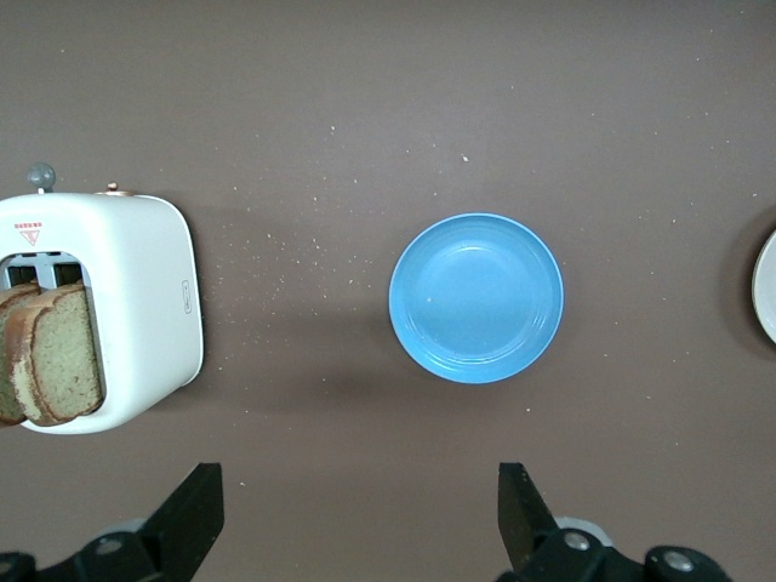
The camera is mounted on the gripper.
hmm, the white toaster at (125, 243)... left of my hand or right?
=> Left
left/right + up/down from the tool axis to the bread slice at (50, 344)
I need it in cm.
=> 26.0 centimeters to the left, 0.6 centimeters up
To get my fingers lined up with the blue plate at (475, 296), which way and how far do I move sideways? I need it in cm.
=> 10.8 centimeters to the right
how far do the fingers have to go forward to get to the bread slice at (50, 344)
I need it in cm.
=> 20.4 centimeters
According to the camera on the gripper, do we move up or down to point at the white toaster?
=> Up
